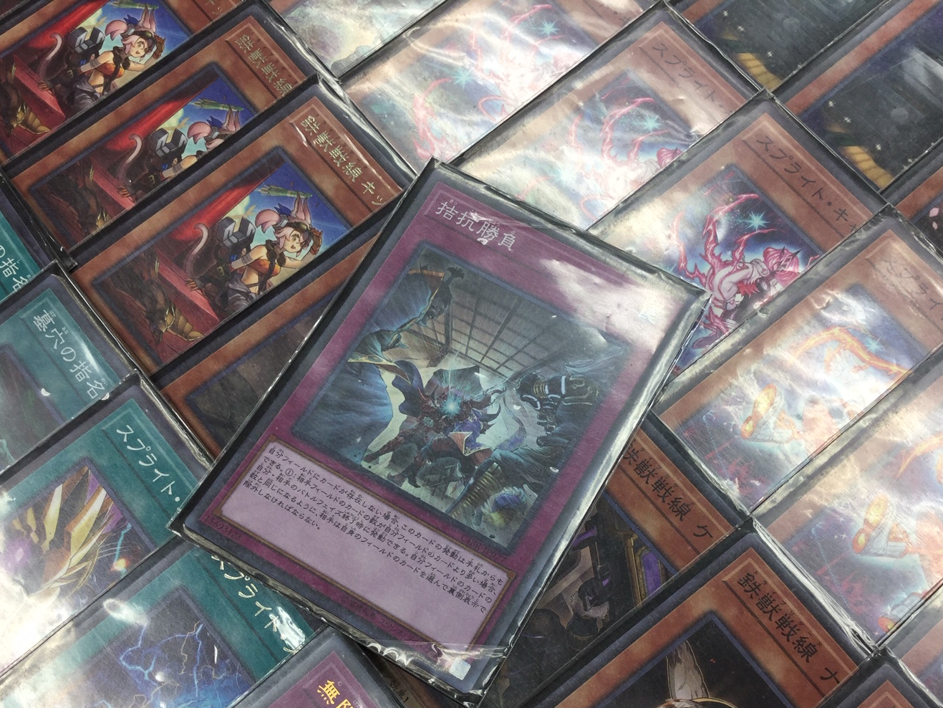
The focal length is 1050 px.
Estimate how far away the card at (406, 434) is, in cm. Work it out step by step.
Edge pixels: (553, 220), (323, 617)
Real size ≈ 8.5 cm
Size in the image = sqrt((553 - 323)^2 + (617 - 220)^2) = 459 px
Distance = focal length * real size / size in the image = 1050 * 8.5 / 459 = 19.4 cm
